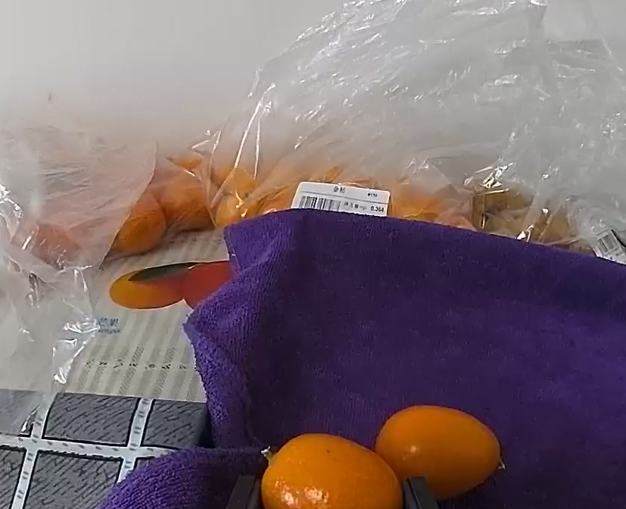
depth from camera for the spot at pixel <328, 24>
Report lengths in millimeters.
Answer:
277 millimeters.
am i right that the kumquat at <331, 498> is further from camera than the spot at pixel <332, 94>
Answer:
No.
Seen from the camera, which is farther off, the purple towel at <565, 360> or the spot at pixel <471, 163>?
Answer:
The spot at pixel <471, 163>.
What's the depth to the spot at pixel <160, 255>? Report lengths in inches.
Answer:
11.0 inches.
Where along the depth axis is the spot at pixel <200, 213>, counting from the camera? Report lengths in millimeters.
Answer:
302 millimeters.
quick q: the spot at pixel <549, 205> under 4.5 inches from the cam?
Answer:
No.
